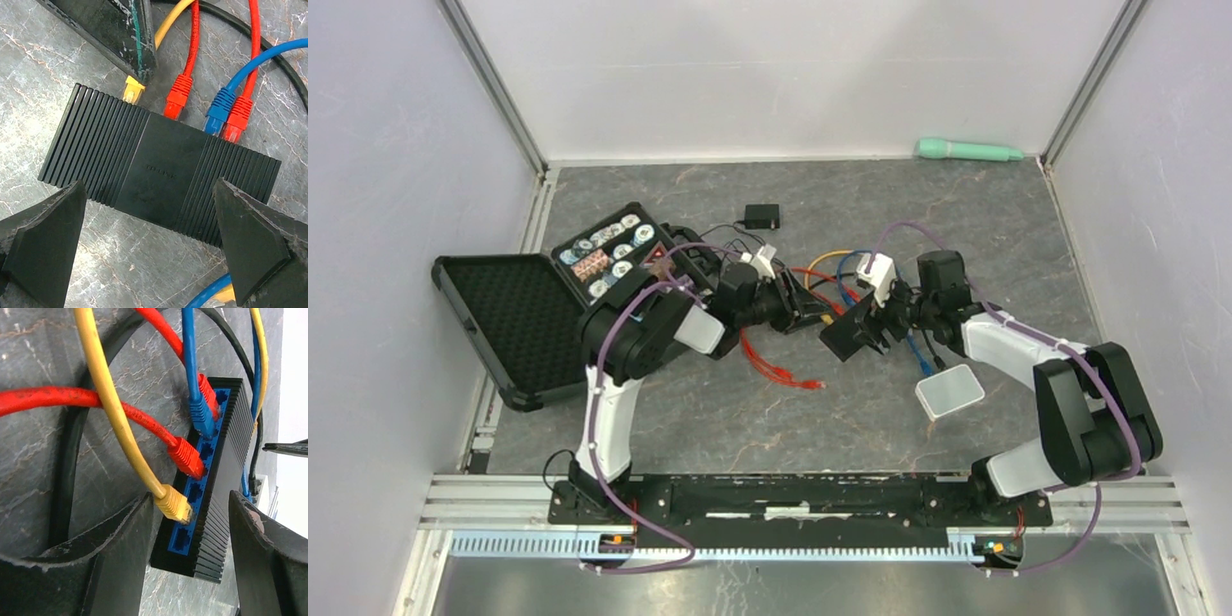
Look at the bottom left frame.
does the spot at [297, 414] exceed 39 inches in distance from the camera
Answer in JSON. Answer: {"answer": false}
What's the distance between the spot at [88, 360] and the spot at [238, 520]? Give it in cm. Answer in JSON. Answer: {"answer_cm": 8.1}
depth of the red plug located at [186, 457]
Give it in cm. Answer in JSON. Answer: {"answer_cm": 15.5}
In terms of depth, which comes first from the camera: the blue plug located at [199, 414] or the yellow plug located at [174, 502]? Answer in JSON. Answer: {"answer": "yellow plug"}
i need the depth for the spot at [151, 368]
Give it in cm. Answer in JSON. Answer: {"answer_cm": 14.5}
